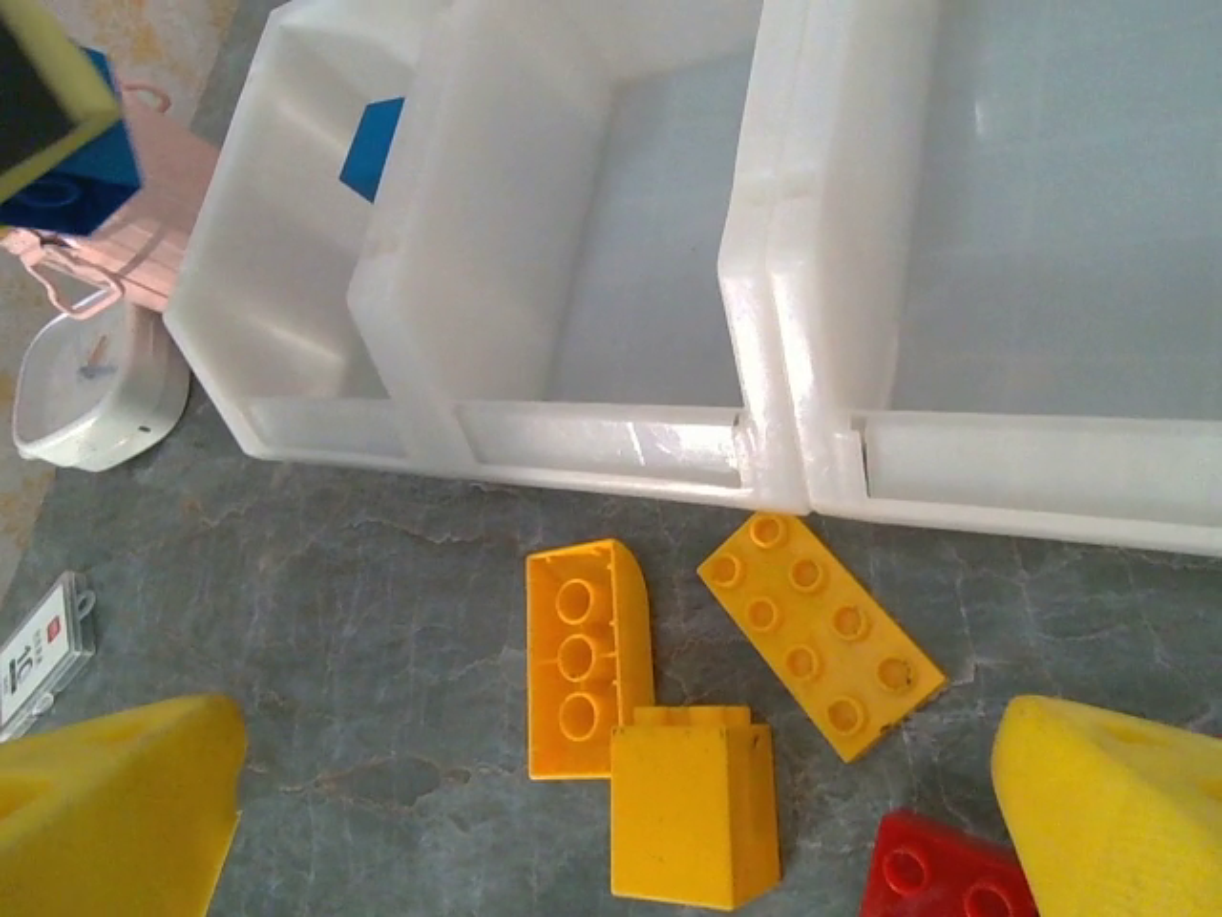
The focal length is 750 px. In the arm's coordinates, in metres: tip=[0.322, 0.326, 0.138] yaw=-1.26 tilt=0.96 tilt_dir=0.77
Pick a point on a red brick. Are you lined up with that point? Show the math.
Red brick: at (946, 872)
Going straight down, the gripper lands at: (863, 735)
Gap right in the picture ≈ 0.016 m
Gap up in the picture ≈ -0.027 m
Picture right, in the arm's axes = (cos(yaw), sin(yaw)) = (cos(-1.26), sin(-1.26)) = (0.306, -0.952)
Picture up, in the arm's axes = (-sin(yaw), cos(yaw)) = (0.952, 0.306)
Move = gap right × picture right + gap up × picture up = 0.016 × (0.306, -0.952) + (-0.027) × (0.952, 0.306) = (-0.021, -0.023) m
Target = tip + move = (0.322, 0.326) + (-0.021, -0.023) = (0.301, 0.303) m
Length of the move = √((-0.021)² + (-0.023)²) = 0.031 m
Lined up (within 0.02 m)? 0.031 ≥ 0.02, so no
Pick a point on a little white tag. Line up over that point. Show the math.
Little white tag: at (39, 650)
Going straight down, the gripper lands at: (863, 735)
Gap right in the picture ≈ -0.430 m
Gap up in the picture ≈ 0.045 m
Picture right, in the arm's axes = (cos(yaw), sin(yaw)) = (cos(-1.26), sin(-1.26)) = (0.306, -0.952)
Picture up, in the arm's axes = (-sin(yaw), cos(yaw)) = (0.952, 0.306)
Move = gap right × picture right + gap up × picture up = -0.430 × (0.306, -0.952) + 0.045 × (0.952, 0.306) = (-0.089, 0.423) m
Target = tip + move = (0.322, 0.326) + (-0.089, 0.423) = (0.233, 0.749) m
Length of the move = √((-0.089)² + 0.423²) = 0.432 m
Lined up to begin with (within 0.02 m)? 0.432 ≥ 0.02, so no
